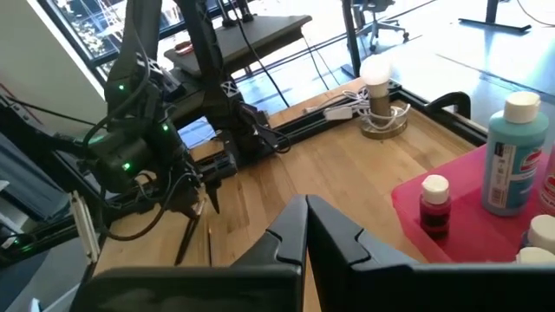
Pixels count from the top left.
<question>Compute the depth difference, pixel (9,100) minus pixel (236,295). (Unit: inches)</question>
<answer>17.5</answer>
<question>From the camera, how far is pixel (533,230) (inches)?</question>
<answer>9.6</answer>
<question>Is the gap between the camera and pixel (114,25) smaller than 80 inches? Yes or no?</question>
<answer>no</answer>
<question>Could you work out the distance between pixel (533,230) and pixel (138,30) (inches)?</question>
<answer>20.5</answer>
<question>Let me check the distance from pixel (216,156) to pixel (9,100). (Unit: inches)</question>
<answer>15.2</answer>
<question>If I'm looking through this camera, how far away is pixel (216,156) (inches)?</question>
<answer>27.3</answer>
